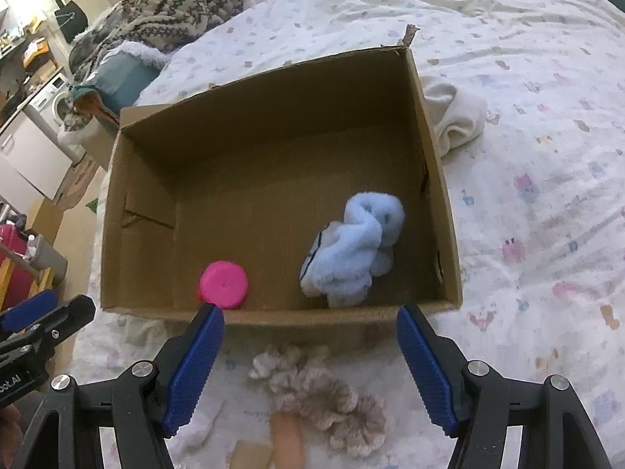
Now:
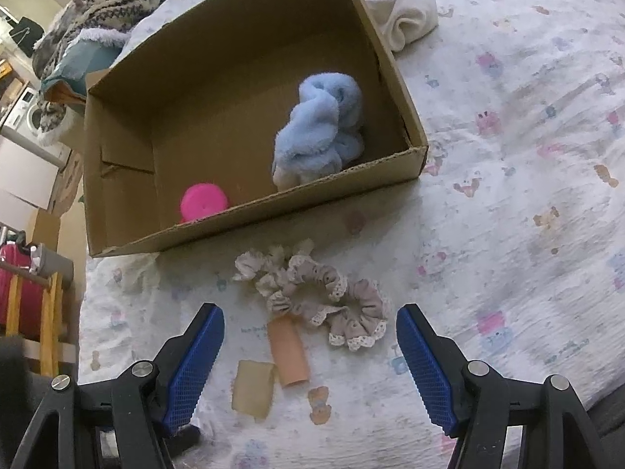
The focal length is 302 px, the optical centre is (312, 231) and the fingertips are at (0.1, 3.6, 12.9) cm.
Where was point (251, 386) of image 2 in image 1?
[247, 465]
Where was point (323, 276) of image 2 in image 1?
[336, 391]
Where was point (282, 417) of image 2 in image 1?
out of view
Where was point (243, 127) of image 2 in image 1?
[275, 211]
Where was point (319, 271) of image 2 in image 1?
[333, 386]
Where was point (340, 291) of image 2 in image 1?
[350, 407]
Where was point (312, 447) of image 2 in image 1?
out of view
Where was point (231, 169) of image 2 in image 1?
[256, 251]
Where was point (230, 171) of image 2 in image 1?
[255, 252]
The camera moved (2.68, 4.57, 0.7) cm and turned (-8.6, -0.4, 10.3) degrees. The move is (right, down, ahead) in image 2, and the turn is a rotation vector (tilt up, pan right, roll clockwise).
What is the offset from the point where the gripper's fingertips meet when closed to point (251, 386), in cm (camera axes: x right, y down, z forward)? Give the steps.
Match in image 1: (247, 465)
Lens distortion: large, but it mostly cancels out here
Corrected for the turn = (247, 465) rotated by (8.6, 0.4, -10.3) degrees = (290, 406)
Parallax in x = 290 - 251 = 39 px
Pixels from centre = 290 - 312 = -22 px
Depth = (focal length * move right - pixels from centre * move ahead) / parallax = (302 * 2.68 - (-22) * 0.7) / 39 = (809.36 - (-15.4)) / 39 = 824.76 / 39 = 21.1 cm
Right of the camera ≈ -4.8 cm
Down from the camera ≈ 12.1 cm
From the fingertips = (right, down, depth) - fingertips = (-4.8, 12.1, 21.1) - (0.1, 3.6, 12.9) = (-4.9, 8.5, 8.2) cm
Between the fingers? no
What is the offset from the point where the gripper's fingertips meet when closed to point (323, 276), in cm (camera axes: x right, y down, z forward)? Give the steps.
Match in image 1: (336, 391)
Lens distortion: too large to triangulate
Depth by eye ≈ 18.7 cm
Right of the camera = (x - centre x) * depth / focal length = (323 - 312) * 18.7 / 302 = 0.7 cm
Down from the camera = (y - centre y) * depth / focal length = (276 - 231) * 18.7 / 302 = 2.8 cm
From the fingertips = (right, down, depth) - fingertips = (0.7, 2.8, 18.7) - (0.1, 3.6, 12.9) = (0.6, -0.8, 5.8) cm
Between the fingers? no
